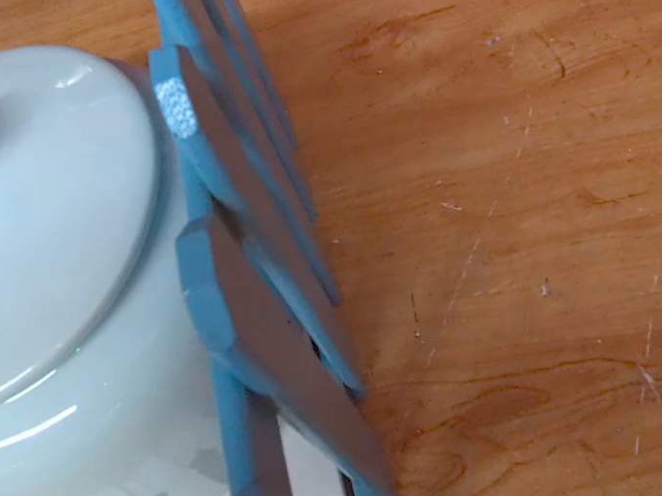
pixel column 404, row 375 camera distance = 10 inches
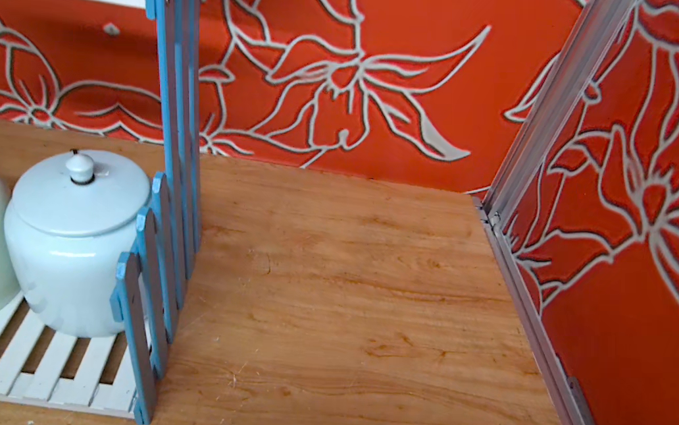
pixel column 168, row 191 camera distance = 13 inches
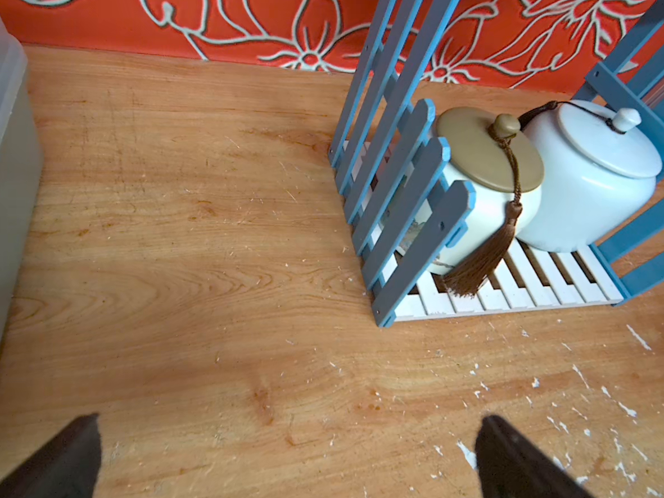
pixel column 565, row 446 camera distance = 14 inches
